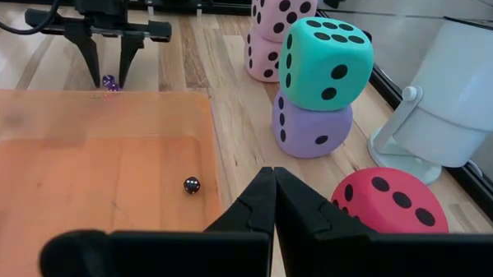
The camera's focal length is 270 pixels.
Fingertips to the soft lilac cube die located at (314, 130): how far in centimeters? Number only.
Answer:
22.7
How would you describe where the soft teal cube die located at (326, 58) is, relative to the fingers, on all three gripper axes in centimeters? Number only. Positive means right and down and forward.
Answer:
(+6.5, -3.1, +17.3)
How far am I from the soft red cube die located at (388, 204), measured at the fingertips in centimeters? Number only.
Answer:
17.6
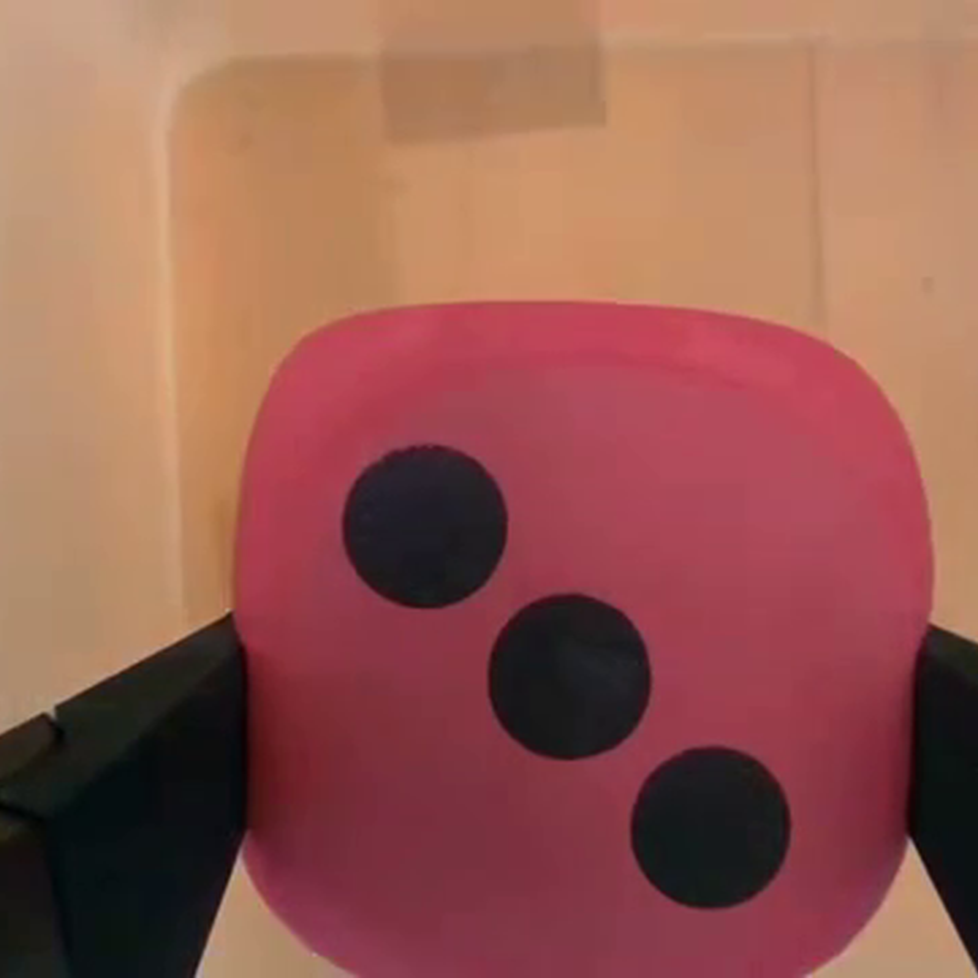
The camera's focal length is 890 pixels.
Fingertips to the red die: how far in centimeters? Number only.
Answer:
2.0
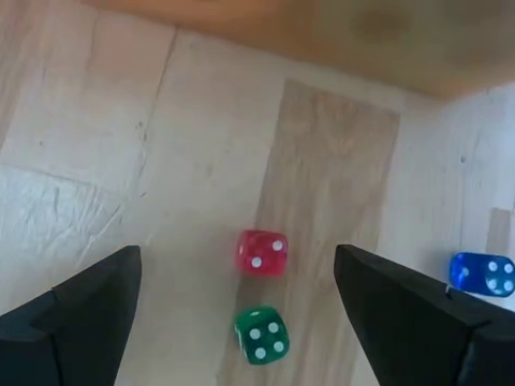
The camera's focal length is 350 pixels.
Fingertips to the tiny green die located at (262, 335): how far in centimeters? Number only.
Answer:
2.4
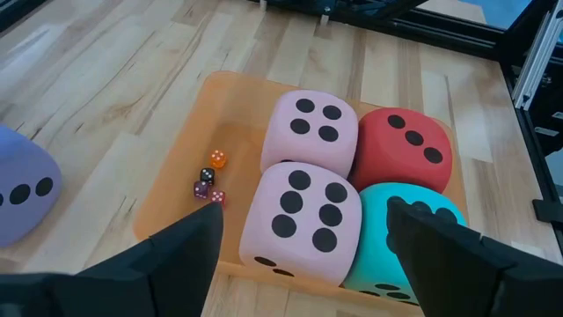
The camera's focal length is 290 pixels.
Fingertips to the purple die located at (21, 194): how far in centimeters? Number only.
Answer:
25.0
